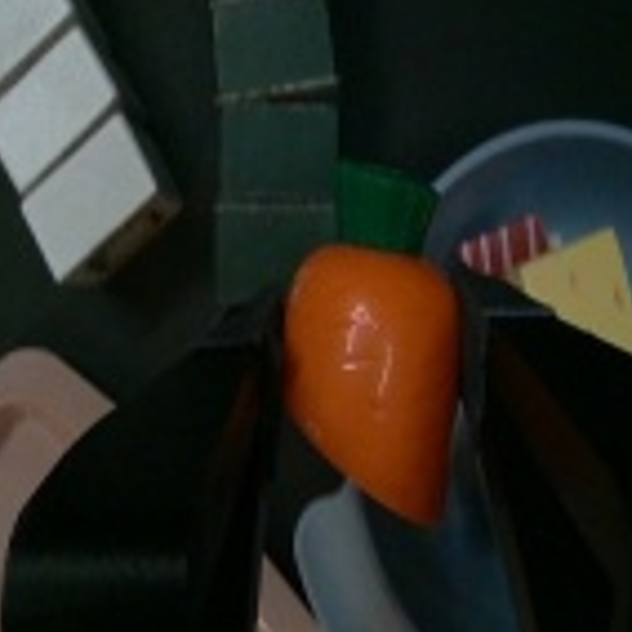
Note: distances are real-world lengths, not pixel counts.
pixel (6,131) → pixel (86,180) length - 2.6 cm
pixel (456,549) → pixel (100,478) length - 15.4 cm
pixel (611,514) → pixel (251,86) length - 14.6 cm
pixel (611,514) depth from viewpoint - 7.7 cm
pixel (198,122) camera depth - 23.2 cm
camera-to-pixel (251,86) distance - 19.8 cm
